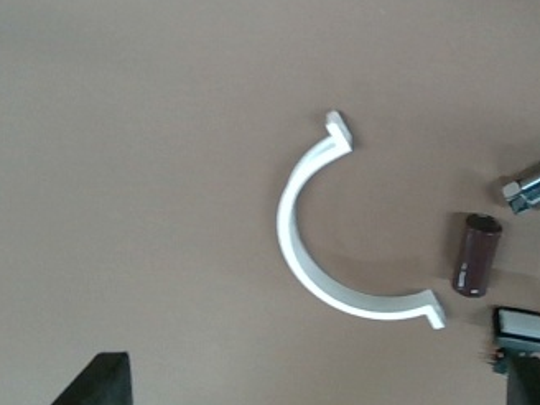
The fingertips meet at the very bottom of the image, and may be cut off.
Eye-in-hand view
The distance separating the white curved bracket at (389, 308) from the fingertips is 37.6 centimeters.
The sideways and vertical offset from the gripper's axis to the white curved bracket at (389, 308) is 3.5 centimeters right and 10.2 centimeters down.
